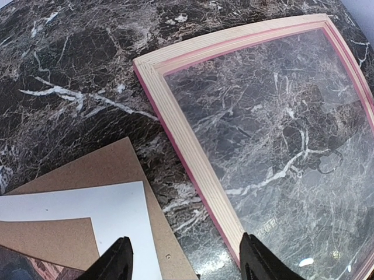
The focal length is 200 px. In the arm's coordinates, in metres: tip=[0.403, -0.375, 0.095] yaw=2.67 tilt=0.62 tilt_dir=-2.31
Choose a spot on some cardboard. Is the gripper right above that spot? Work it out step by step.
Cardboard: at (111, 169)
Spot straight below the gripper: (169, 218)
Error right in the image ≈ -0.049 m
Error up in the image ≈ 0.043 m
Image right, in the arm's axes = (cos(yaw), sin(yaw)) = (cos(2.67), sin(2.67)) = (-0.891, 0.454)
Image up, in the arm's axes = (-sin(yaw), cos(yaw)) = (-0.454, -0.891)
Move = error right · image right + error up · image up = -0.049 · (-0.891, 0.454) + 0.043 · (-0.454, -0.891) = (0.024, -0.061) m
Target = tip + move = (0.403, -0.375) + (0.024, -0.061) = (0.427, -0.436) m
Distance to move = √(0.024² + (-0.061)²) = 0.066 m
Lined up (within 0.02 m)? 0.066 ≥ 0.02, so no
